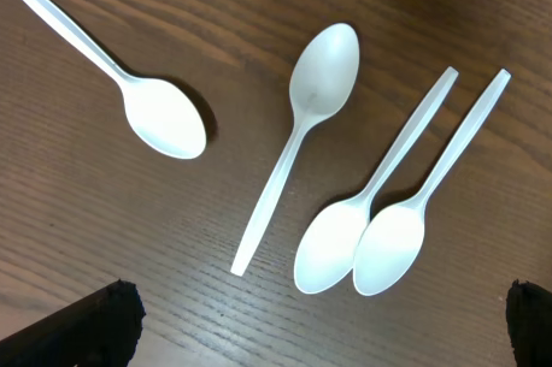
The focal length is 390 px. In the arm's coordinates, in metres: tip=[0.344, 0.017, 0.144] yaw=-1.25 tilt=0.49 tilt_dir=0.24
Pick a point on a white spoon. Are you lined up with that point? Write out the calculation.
White spoon: at (393, 236)
Spot straight below the gripper: (307, 229)
Offset right in the picture ~ 0.052 m
Offset up in the picture ~ -0.004 m
Picture right, in the arm's axes = (cos(yaw), sin(yaw)) = (cos(-1.25), sin(-1.25)) = (0.315, -0.949)
Picture up, in the arm's axes = (-sin(yaw), cos(yaw)) = (0.949, 0.315)
Move = offset right * picture right + offset up * picture up = 0.052 * (0.315, -0.949) + (-0.004) * (0.949, 0.315) = (0.013, -0.051) m
Goal = tip + move = (0.344, 0.017) + (0.013, -0.051) = (0.357, -0.034) m
Distance to move = sqrt(0.013**2 + (-0.051)**2) = 0.053 m
Lined up (within 0.02 m)? 0.053 >= 0.02, so no
